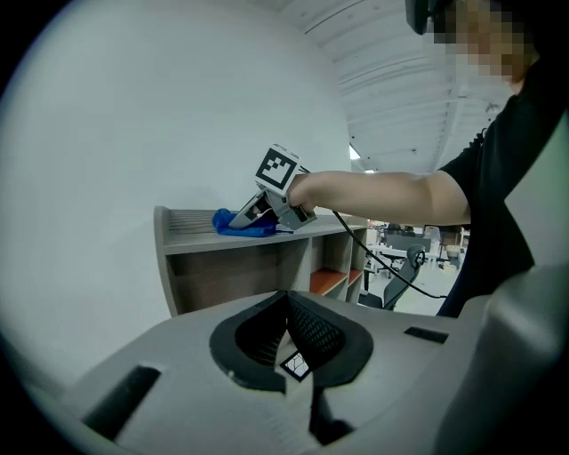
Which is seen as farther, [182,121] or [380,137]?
[380,137]

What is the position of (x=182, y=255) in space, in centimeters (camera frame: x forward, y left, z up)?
(25.8, 22.9, -6.8)

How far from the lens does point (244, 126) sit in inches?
13.17

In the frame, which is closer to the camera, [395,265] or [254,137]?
[254,137]

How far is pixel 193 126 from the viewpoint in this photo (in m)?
0.25

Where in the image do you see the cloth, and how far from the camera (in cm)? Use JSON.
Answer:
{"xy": [222, 222], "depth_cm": 27.9}

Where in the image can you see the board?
[192, 234]

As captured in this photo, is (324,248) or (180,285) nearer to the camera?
(180,285)

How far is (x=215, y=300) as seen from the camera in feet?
1.02

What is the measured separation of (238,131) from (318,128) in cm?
45.5

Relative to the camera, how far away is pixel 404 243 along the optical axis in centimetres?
201.0

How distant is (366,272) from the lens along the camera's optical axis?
1.39 m

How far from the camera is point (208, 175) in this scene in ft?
0.95

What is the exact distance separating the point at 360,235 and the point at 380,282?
8.601 ft

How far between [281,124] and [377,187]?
42.2 centimetres

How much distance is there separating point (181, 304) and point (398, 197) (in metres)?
0.48

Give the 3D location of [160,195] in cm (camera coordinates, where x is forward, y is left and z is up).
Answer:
(22.3, 26.4, 6.3)

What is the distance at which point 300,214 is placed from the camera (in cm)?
27.1

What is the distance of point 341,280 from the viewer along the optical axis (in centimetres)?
52.0
